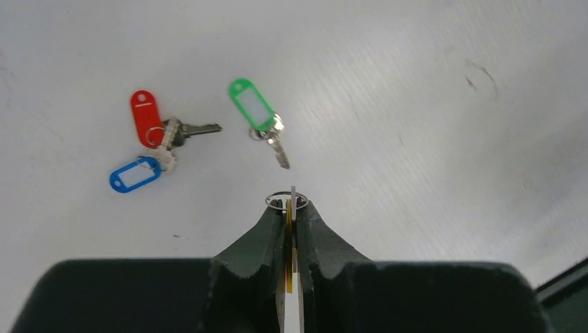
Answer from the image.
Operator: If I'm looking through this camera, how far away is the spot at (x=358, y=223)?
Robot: 290 mm
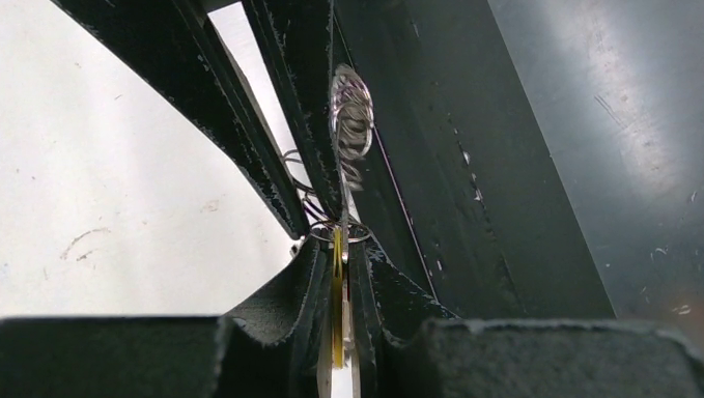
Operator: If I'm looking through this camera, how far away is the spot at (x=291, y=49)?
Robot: 102 mm
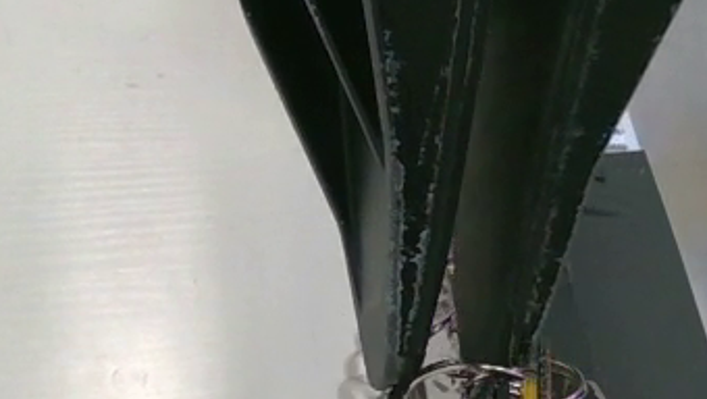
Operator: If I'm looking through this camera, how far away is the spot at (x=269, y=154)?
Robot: 436 mm
